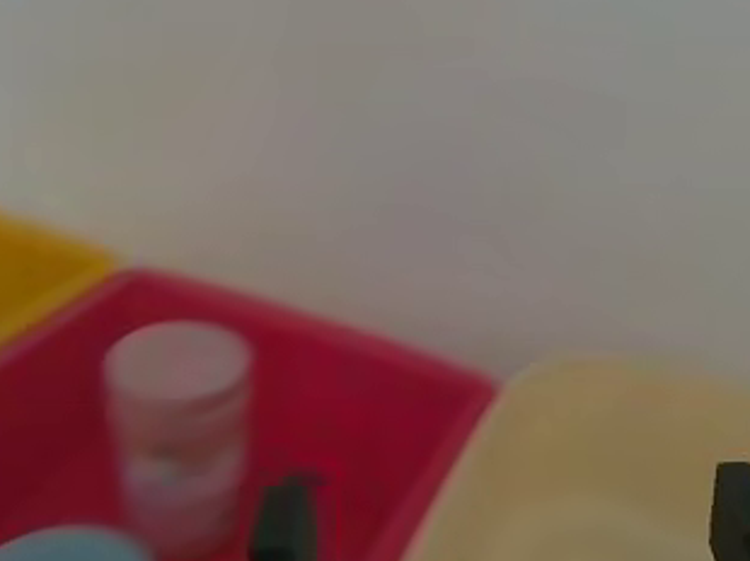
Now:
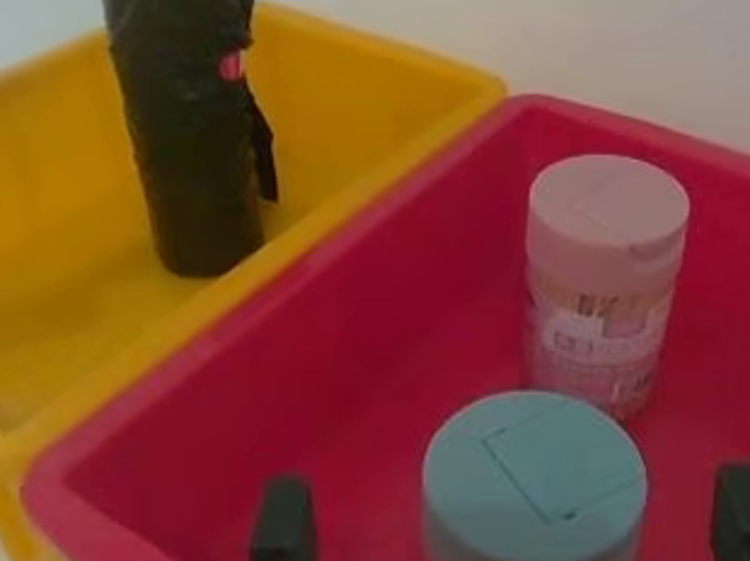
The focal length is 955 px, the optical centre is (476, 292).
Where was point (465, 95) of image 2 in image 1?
[76, 269]
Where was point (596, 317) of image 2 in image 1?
[170, 460]
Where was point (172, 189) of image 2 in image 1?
out of view
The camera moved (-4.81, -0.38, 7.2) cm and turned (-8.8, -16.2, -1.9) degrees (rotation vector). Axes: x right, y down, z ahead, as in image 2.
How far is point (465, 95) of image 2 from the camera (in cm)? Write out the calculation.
Same point in image 1: (76, 269)
Lens distortion: small
With the camera's turn undone = (76, 269) rotated by (8.8, 16.2, 1.9) degrees = (367, 118)
Shift in x = 367 - 465 = -98 px
Pixels from centre = 367 - 476 = -109 px
Depth = (focal length * move right - pixels from centre * move ahead) / shift = (955 * (-4.81) - (-109) * 7.2) / (-98) = (-4593.55 - (-784.8)) / (-98) = -3808.75 / (-98) = 38.9 cm
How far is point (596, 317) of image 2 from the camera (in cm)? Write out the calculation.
Same point in image 1: (170, 460)
Lens distortion: small
With the camera's turn undone = (170, 460) rotated by (8.8, 16.2, 1.9) degrees = (450, 301)
Shift in x = 450 - 596 = -146 px
Pixels from centre = 450 - 476 = -26 px
Depth = (focal length * move right - pixels from centre * move ahead) / shift = (955 * (-4.81) - (-26) * 7.2) / (-146) = (-4593.55 - (-187.2)) / (-146) = -4406.35 / (-146) = 30.2 cm
